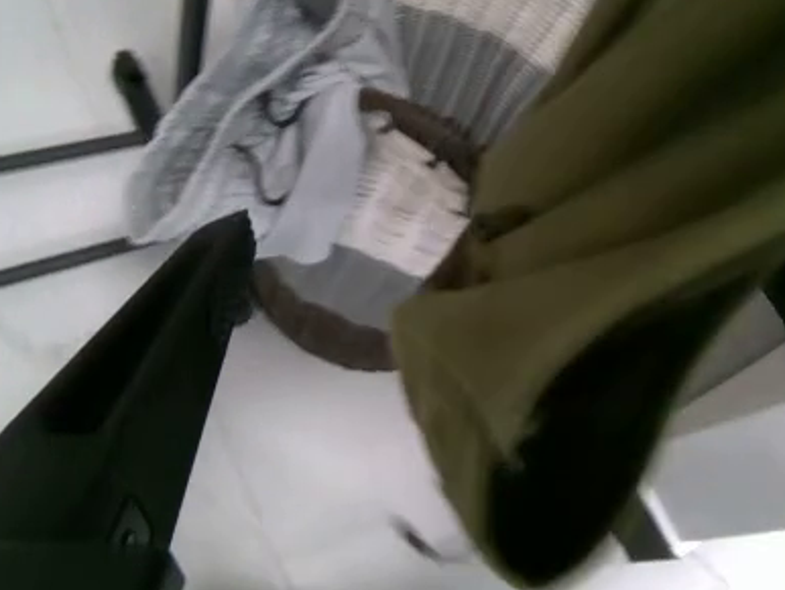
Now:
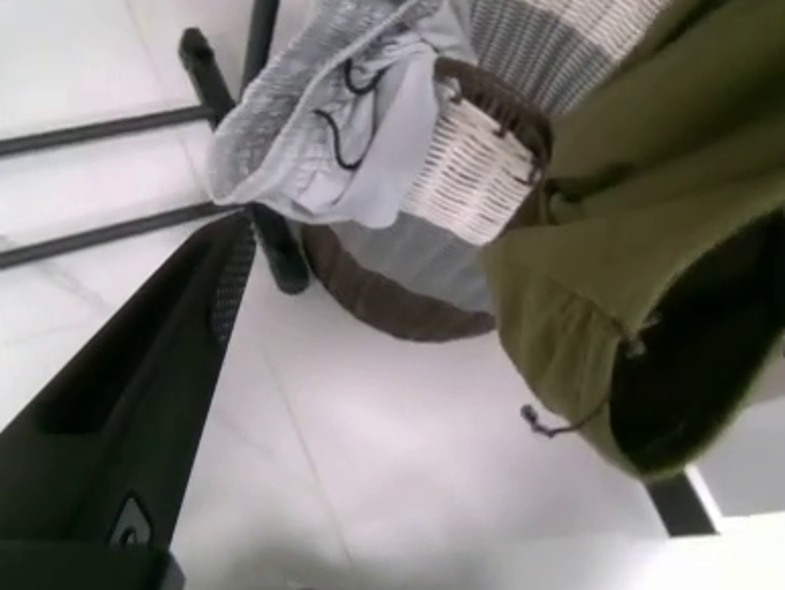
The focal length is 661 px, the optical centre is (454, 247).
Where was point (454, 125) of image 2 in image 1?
[384, 156]
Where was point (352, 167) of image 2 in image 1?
[277, 203]
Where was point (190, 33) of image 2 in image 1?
[122, 56]
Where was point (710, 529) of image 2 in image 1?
[668, 554]
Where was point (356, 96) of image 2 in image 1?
[279, 129]
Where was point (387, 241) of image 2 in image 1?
[325, 274]
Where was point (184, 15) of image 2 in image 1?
[116, 37]
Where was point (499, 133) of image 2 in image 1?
[431, 164]
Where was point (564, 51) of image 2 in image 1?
[508, 73]
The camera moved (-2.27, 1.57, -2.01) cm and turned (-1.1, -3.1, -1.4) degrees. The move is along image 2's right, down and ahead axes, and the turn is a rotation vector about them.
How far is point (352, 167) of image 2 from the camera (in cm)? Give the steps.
Same point in image 1: (277, 203)
Lens distortion: small
Without the rotation = (277, 203) rotated by (1.1, 3.1, 1.4) degrees = (316, 187)
Shift in x = 316 − 352 = -36 px
Pixels from centre = 316 − 454 = -138 px
Depth = (focal length × move right − pixels from centre × move ahead) ÷ shift = (661 × (-2.27) − (-138) × (-2.01)) ÷ (-36) = (-1500.47 − 277.38) ÷ (-36) = -1777.85 ÷ (-36) = 49.4 cm
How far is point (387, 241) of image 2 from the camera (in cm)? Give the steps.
Same point in image 1: (325, 274)
Lens distortion: small
Without the rotation = (325, 274) rotated by (1.1, 3.1, 1.4) degrees = (361, 258)
Shift in x = 361 − 387 = -26 px
Pixels from centre = 361 − 454 = -93 px
Depth = (focal length × move right − pixels from centre × move ahead) ÷ shift = (661 × (-2.27) − (-93) × (-2.01)) ÷ (-26) = (-1500.47 − 186.93) ÷ (-26) = -1687.4 ÷ (-26) = 64.9 cm
